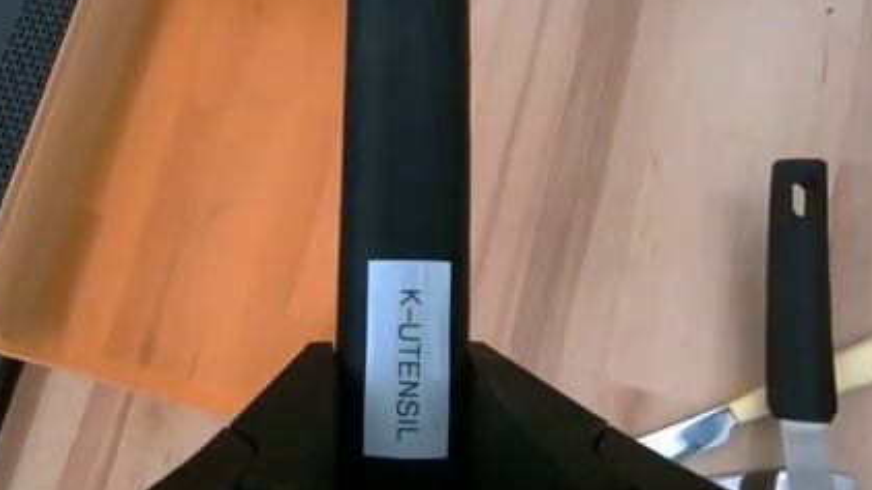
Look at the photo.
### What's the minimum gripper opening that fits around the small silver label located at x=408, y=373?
Roughly 1.1cm.

